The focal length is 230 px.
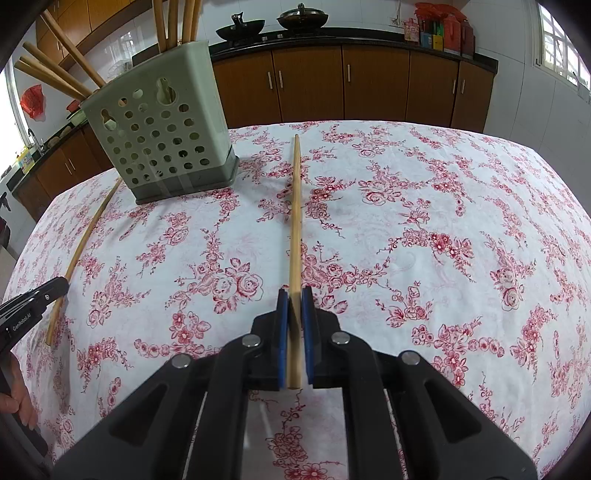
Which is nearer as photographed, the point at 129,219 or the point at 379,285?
the point at 379,285

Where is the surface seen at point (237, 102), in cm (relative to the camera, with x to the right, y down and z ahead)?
(-32.9, -80.5, 110.9)

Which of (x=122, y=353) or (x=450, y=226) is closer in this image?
(x=122, y=353)

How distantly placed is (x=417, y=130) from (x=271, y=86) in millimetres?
1092

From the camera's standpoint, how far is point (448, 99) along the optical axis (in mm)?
1011

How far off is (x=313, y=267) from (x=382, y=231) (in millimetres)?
59

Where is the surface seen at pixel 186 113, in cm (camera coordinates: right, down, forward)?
(-8.8, -10.5, 15.0)

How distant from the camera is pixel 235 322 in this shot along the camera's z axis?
0.124 metres

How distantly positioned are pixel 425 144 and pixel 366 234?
0.626 feet

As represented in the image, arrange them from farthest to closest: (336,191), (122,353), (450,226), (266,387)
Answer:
(336,191)
(450,226)
(122,353)
(266,387)

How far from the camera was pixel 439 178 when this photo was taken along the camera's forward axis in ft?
0.634

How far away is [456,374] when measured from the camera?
8.5 cm

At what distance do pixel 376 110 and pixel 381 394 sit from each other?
1473 millimetres

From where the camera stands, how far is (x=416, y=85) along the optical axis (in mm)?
989

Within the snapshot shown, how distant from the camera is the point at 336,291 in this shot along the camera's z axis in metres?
0.131

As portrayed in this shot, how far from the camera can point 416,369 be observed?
0.194 feet

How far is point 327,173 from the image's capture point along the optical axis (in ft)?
0.687

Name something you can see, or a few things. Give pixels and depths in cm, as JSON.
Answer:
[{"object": "perforated green holder", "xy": [163, 133], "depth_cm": 16.0}]
